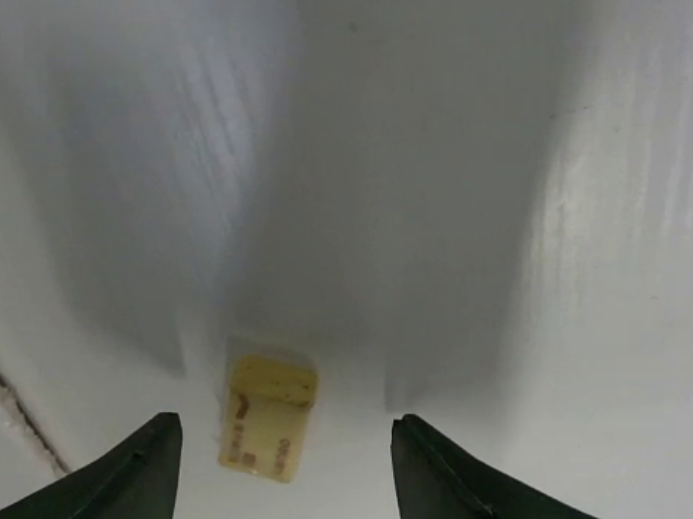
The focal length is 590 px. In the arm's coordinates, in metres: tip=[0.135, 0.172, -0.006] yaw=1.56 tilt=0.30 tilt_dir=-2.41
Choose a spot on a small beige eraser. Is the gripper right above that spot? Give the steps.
Small beige eraser: pixel (269, 417)
Where the gripper would land: (285, 420)
Error right in the picture ≈ -0.005 m
Error up in the picture ≈ 0.000 m
Picture right, in the arm's axes = (cos(yaw), sin(yaw)) = (cos(1.56), sin(1.56)) = (0.011, 1.000)
Picture up, in the arm's axes = (-sin(yaw), cos(yaw)) = (-1.000, 0.011)
Move = error right × picture right + error up × picture up = -0.005 × (0.011, 1.000) + 0.000 × (-1.000, 0.011) = (0.000, -0.005) m
Target = tip + move = (0.135, 0.172) + (0.000, -0.005) = (0.135, 0.167) m
Distance to move = √(0.000² + (-0.005)²) = 0.005 m
Lined up (within 0.02 m)? 0.005 < 0.02, so yes
